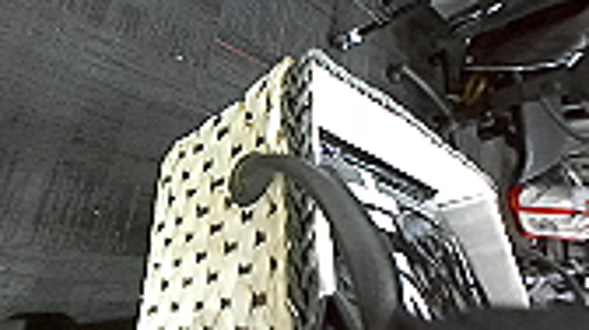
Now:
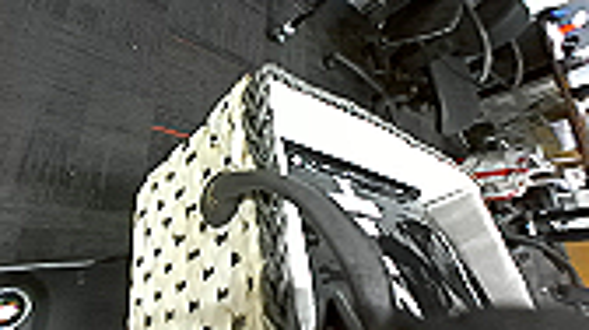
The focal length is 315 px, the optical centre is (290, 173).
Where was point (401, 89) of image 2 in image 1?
[473, 113]
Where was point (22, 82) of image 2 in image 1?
[49, 104]
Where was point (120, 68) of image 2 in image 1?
[161, 84]
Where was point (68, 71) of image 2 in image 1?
[101, 90]
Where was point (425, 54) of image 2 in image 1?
[521, 91]
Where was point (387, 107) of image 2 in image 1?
[452, 132]
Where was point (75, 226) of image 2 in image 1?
[95, 274]
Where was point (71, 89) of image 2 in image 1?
[104, 112]
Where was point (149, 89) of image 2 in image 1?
[190, 109]
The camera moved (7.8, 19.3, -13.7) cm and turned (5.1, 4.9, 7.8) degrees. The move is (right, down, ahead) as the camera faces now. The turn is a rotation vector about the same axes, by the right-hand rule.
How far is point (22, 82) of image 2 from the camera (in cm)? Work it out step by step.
Same point in image 1: (49, 104)
Lens distortion: small
With the camera's turn undone = (49, 104) rotated by (-5.1, -4.9, -7.8) degrees = (0, 166)
Shift in y = 166 − 82 = 84 px
Pixels from centre = 166 − 173 = -7 px
Depth = (focal length × move down − pixels from centre × move ahead) ÷ shift = (315 × 19.3 − (-7) × (-13.7)) ÷ 84 = (6079.5 − 95.9) ÷ 84 = 5983.6 ÷ 84 = 71.2 cm
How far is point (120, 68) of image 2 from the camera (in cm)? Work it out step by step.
Same point in image 1: (161, 84)
Lens distortion: small
With the camera's turn undone = (161, 84) rotated by (-5.1, -4.9, -7.8) degrees = (122, 131)
Shift in y = 131 − 68 = 63 px
Pixels from centre = 131 − 173 = -42 px
Depth = (focal length × move down − pixels from centre × move ahead) ÷ shift = (315 × 19.3 − (-42) × (-13.7)) ÷ 63 = (6079.5 − 575.4) ÷ 63 = 5504.1 ÷ 63 = 87.4 cm
